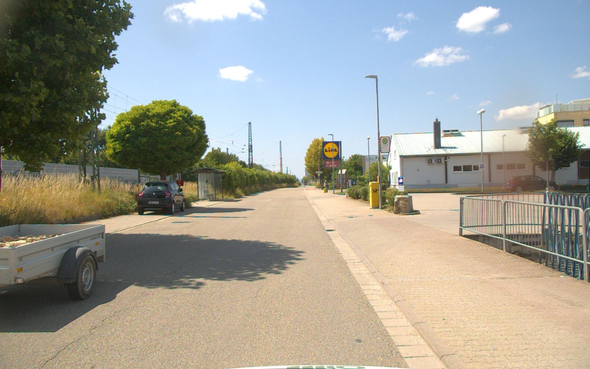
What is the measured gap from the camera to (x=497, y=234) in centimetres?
1258

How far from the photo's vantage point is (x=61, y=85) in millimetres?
13140

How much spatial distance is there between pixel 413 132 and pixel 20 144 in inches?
2417

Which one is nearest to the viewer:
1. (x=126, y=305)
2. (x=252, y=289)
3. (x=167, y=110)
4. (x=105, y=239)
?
(x=126, y=305)

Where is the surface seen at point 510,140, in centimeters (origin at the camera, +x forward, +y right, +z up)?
(6165, 2614, 483)

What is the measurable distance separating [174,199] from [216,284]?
17179 millimetres

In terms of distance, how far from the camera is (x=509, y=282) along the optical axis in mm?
7233

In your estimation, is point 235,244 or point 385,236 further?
point 385,236

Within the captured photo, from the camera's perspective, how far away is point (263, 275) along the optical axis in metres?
8.18

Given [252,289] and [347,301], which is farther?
[252,289]

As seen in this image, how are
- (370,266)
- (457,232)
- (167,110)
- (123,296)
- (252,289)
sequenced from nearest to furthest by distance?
(123,296) < (252,289) < (370,266) < (457,232) < (167,110)

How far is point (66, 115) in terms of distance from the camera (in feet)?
40.1

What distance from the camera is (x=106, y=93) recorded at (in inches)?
552

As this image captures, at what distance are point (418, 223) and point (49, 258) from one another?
12.6m

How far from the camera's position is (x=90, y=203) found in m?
20.6

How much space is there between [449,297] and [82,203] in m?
17.0

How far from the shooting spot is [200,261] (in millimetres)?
9574

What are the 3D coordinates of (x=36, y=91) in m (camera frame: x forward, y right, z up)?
(10.54, -5.61, 1.83)

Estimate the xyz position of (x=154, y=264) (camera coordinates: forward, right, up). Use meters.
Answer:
(9.18, -2.70, -1.47)

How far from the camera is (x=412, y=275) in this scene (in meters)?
7.86

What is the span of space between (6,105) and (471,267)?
35.5ft

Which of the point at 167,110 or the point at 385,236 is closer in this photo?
the point at 385,236

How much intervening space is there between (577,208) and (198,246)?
788 cm
